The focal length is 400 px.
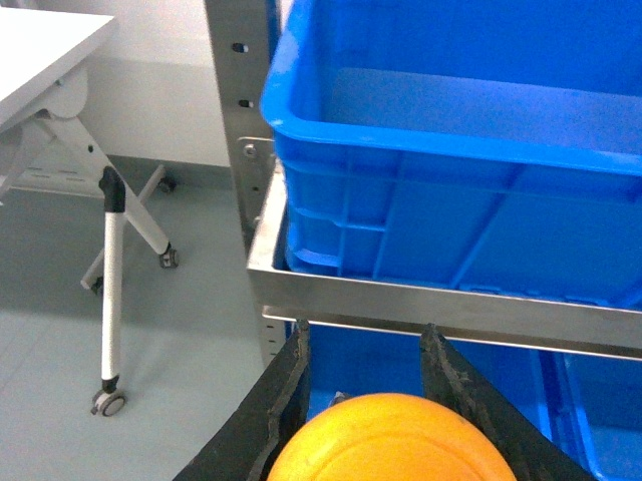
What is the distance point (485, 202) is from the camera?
0.815ft

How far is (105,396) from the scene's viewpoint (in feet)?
3.168

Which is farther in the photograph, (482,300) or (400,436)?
(482,300)

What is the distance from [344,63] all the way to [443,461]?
523 mm

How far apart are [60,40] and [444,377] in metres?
0.898

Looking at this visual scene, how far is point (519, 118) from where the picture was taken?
482mm

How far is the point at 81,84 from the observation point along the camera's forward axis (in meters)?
0.768

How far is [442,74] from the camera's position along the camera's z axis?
0.514m

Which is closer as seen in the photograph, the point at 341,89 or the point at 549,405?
the point at 341,89

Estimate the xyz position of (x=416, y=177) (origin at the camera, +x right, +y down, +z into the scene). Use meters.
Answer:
(0.052, -0.043, 0.236)

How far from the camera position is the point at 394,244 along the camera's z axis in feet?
0.981

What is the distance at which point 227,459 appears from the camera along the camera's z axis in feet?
0.197

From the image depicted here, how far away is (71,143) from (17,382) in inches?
25.29

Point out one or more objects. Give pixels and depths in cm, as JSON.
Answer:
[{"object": "yellow button", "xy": [391, 441], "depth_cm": 6.3}]

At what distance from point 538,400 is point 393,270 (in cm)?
49.6

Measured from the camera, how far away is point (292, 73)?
24.8 cm

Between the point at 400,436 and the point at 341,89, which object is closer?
the point at 400,436

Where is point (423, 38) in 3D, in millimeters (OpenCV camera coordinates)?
(113, -253, 477)
